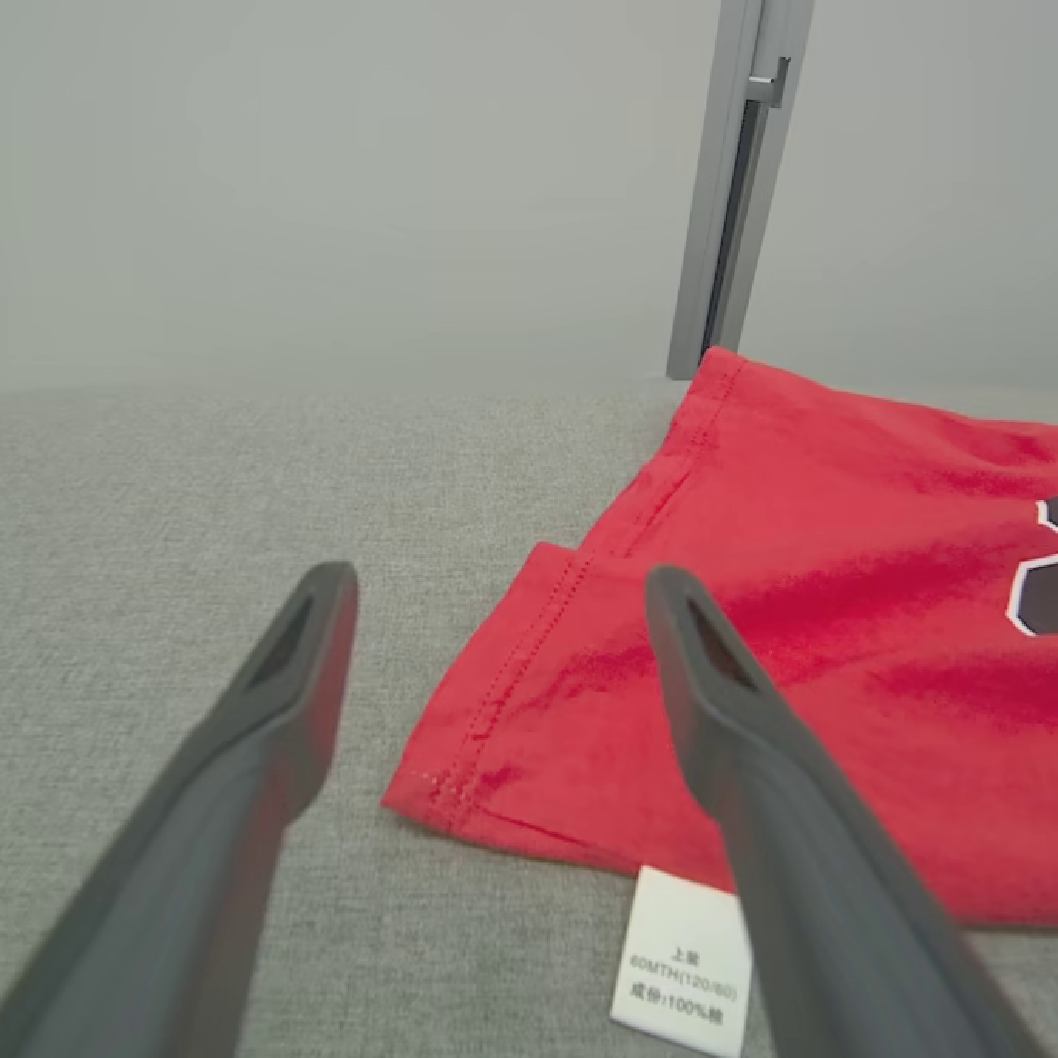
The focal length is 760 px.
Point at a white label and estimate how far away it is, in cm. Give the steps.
Position in the image: (688, 955)
Edge pixels: (672, 1041), (707, 887)
Apparent span = sqrt((707 - 672)^2 + (1041 - 887)^2) = 158 px
True span: about 3.1 cm
Depth = focal length * true span / apparent span = 760 * 3.1 / 158 = 14.9 cm
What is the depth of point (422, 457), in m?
0.334
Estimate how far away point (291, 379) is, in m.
0.714
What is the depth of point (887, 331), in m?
0.696
